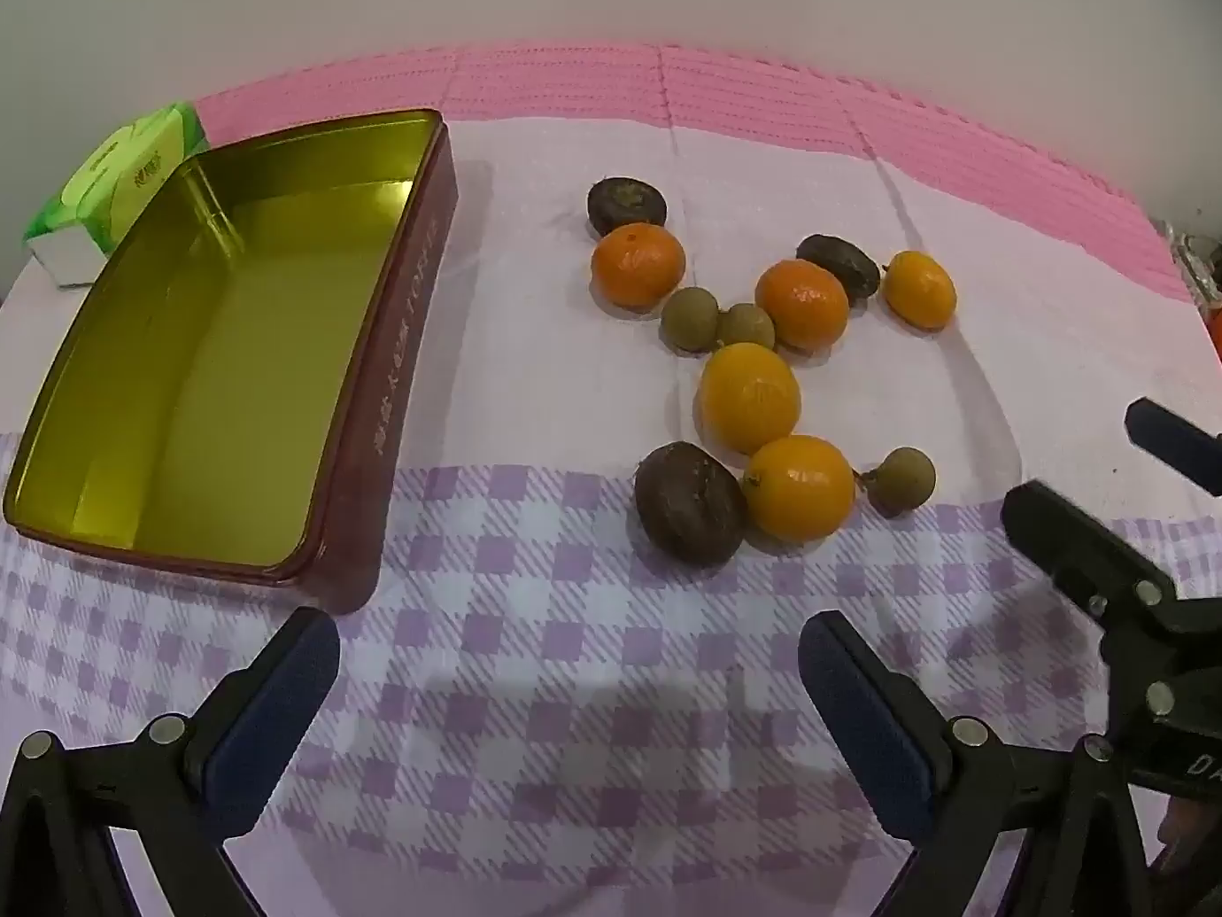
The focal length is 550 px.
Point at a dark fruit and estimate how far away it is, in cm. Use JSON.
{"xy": [690, 503], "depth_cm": 15.9}
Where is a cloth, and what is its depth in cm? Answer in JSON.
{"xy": [567, 775], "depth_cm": 14.5}
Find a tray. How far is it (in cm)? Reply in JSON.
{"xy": [218, 415], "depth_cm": 20.7}
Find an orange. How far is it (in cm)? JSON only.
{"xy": [749, 395], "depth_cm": 17.6}
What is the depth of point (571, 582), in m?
0.173
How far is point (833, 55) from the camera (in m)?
0.336
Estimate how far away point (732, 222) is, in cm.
25.8
